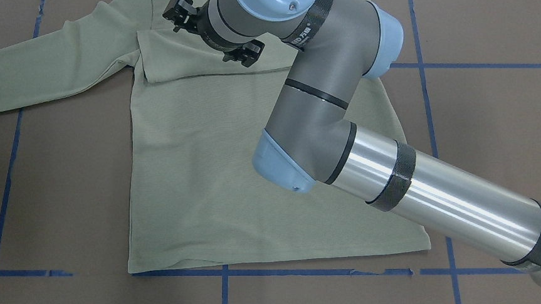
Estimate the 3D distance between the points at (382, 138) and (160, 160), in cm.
46.6
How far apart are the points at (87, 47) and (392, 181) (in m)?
0.691
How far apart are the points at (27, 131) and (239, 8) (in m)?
0.588
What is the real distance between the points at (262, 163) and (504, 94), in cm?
66.8
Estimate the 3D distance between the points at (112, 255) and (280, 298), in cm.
29.9
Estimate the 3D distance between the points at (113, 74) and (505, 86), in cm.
79.7
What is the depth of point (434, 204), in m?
0.456
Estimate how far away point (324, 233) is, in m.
0.784
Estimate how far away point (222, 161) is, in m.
0.824
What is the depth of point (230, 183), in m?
0.812
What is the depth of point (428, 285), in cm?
75.5
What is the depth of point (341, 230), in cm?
78.6
